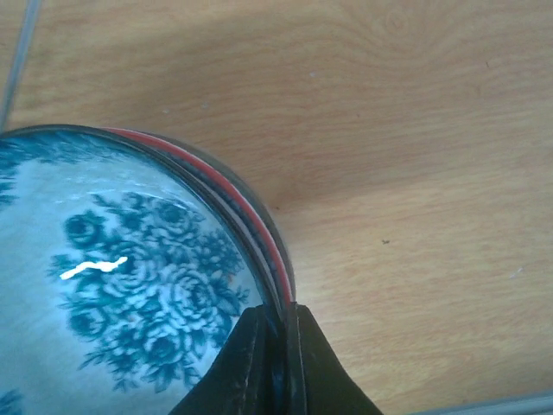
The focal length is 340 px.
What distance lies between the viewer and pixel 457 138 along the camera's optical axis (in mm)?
185

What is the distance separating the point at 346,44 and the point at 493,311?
0.17m

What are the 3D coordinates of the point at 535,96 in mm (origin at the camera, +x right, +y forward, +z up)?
(143, 184, 59)

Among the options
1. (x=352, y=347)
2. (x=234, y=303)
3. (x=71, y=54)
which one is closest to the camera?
(x=234, y=303)

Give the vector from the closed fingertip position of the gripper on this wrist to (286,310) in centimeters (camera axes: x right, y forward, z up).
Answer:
(0.3, -0.9, 0.7)

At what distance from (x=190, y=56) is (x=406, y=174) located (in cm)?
13.0

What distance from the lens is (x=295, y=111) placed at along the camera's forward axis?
178mm

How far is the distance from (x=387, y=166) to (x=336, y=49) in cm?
6.7

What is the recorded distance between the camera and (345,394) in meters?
0.05

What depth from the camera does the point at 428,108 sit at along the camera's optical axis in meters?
0.18

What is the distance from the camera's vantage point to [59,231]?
128 mm

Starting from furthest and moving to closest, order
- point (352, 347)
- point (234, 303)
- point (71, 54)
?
point (352, 347)
point (71, 54)
point (234, 303)

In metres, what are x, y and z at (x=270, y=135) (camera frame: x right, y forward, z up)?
(-0.002, 0.179, 0.037)

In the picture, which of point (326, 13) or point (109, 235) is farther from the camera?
point (326, 13)

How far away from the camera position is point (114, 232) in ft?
0.43

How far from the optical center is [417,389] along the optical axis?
0.20 metres

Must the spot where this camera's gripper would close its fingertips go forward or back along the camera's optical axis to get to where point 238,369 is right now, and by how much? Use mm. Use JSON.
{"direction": "back", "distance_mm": 36}

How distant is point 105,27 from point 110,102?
0.04 m

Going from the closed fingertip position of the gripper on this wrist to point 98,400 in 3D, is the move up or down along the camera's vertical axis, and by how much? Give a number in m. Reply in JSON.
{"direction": "down", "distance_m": 0.039}

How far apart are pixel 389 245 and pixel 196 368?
119 millimetres

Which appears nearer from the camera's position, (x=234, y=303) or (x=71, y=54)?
(x=234, y=303)

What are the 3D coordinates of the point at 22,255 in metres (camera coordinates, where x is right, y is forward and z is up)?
(-0.093, 0.125, -0.019)

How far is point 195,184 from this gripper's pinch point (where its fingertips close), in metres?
0.05

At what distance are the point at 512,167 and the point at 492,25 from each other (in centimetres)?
7.7

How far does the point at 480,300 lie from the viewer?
198mm

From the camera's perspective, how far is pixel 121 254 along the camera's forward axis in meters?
0.13

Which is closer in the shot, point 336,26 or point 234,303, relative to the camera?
point 234,303
